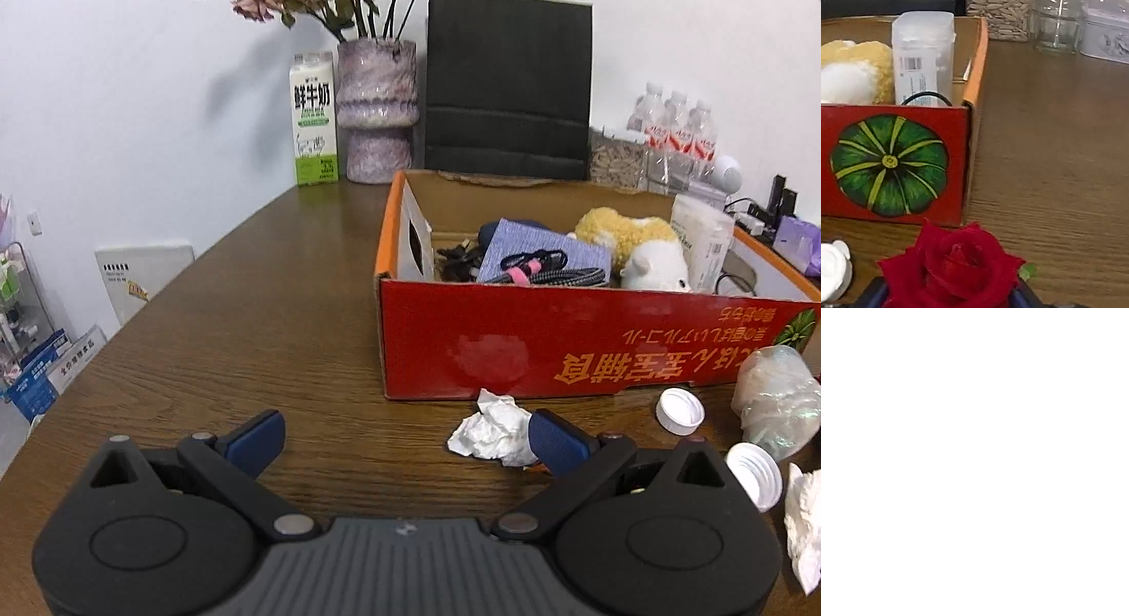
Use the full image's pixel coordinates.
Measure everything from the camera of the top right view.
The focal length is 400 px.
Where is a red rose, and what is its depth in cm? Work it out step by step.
Position in the image: (950, 283)
Opposite edges: (888, 291), (1010, 293)
Apparent size = √((1010 - 888)² + (293 - 291)²) = 122 px
Real size ≈ 3.7 cm
Depth = focal length · real size / apparent size = 400 · 3.7 / 122 = 12.1 cm
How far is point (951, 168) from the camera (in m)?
0.19
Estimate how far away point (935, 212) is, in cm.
21.2
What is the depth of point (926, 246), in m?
0.13
